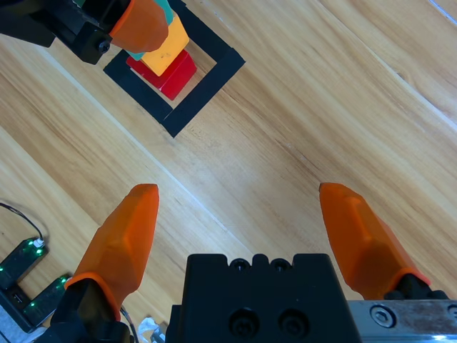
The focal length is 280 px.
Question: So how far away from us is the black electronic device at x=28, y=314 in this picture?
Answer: about 28.1 cm

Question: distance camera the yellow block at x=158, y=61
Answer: about 21.6 cm

